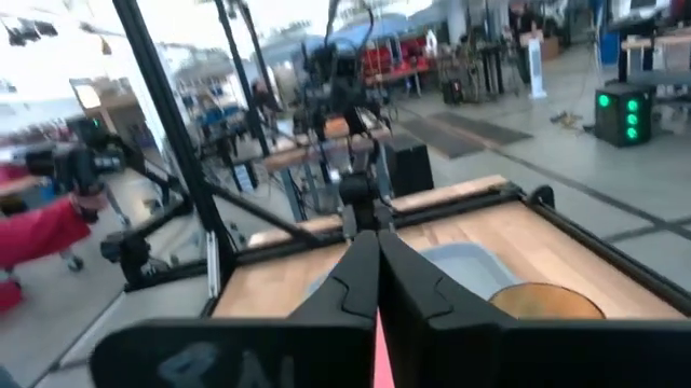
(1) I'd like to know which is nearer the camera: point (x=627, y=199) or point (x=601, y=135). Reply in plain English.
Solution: The nearer one is point (x=627, y=199).
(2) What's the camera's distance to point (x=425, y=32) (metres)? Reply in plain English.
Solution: Roughly 5.17 m from the viewpoint.
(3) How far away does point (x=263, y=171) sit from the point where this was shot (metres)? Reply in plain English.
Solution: Its depth is about 2.31 m.
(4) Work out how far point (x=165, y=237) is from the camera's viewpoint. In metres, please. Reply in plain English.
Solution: 1.00 m or so.
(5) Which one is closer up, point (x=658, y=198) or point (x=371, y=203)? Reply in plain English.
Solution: Point (x=371, y=203) is nearer the lens.
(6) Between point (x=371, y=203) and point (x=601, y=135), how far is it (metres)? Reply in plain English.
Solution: They're about 3.57 m apart.
